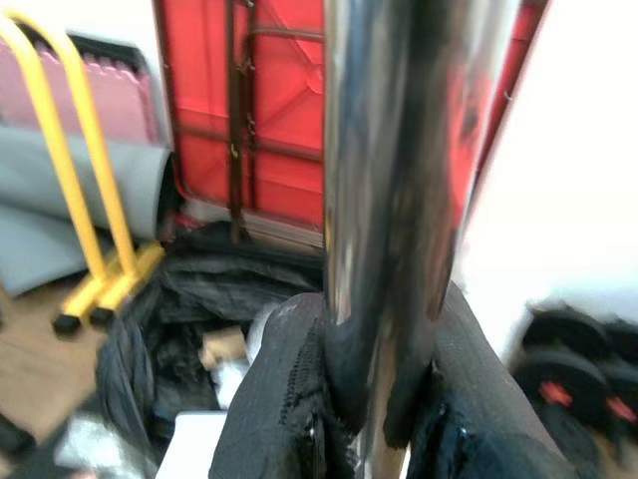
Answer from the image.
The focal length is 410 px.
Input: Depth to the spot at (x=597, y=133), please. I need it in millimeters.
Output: 913 mm.
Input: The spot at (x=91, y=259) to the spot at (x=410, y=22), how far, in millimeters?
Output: 1236 mm.
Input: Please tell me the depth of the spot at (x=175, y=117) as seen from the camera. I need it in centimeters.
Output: 113.3 cm.
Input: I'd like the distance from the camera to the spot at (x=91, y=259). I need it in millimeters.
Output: 1111 mm.
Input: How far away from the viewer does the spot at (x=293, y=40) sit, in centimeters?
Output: 92.7 cm.
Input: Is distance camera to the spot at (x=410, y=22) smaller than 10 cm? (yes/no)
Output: Yes.
